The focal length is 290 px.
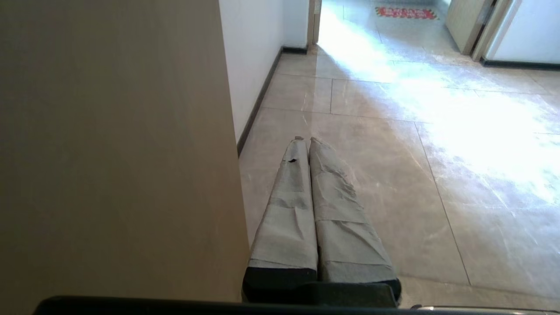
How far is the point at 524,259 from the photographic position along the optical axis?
824 millimetres

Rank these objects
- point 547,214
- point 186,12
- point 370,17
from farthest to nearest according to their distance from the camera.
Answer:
point 370,17 → point 547,214 → point 186,12

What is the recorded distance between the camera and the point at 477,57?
6.376 feet

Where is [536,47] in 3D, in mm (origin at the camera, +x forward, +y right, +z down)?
(1777, 1613, -720)

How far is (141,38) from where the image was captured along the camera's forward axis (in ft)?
0.584

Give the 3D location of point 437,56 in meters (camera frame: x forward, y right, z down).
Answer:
(2.027, 1.130, -0.757)

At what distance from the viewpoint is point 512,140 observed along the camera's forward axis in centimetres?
125.9

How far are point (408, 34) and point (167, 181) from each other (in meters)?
2.703

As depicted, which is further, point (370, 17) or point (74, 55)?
point (370, 17)

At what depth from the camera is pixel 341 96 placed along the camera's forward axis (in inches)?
61.36

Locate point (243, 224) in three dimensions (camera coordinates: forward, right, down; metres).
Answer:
(0.662, -0.086, 0.147)

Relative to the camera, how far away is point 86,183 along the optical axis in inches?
5.46

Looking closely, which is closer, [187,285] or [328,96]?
[187,285]

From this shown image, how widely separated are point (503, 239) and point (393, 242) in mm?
350

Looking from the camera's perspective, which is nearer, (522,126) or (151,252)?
(151,252)

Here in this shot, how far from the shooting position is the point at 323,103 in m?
1.499

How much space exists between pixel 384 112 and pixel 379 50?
90.9cm

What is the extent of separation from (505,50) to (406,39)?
0.712 metres

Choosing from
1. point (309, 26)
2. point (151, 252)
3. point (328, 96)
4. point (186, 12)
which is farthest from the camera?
point (309, 26)

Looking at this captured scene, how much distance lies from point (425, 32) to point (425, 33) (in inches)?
1.24

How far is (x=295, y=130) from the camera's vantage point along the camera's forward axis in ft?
4.297

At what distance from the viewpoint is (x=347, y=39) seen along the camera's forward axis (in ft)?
7.507

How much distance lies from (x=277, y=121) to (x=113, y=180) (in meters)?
1.226
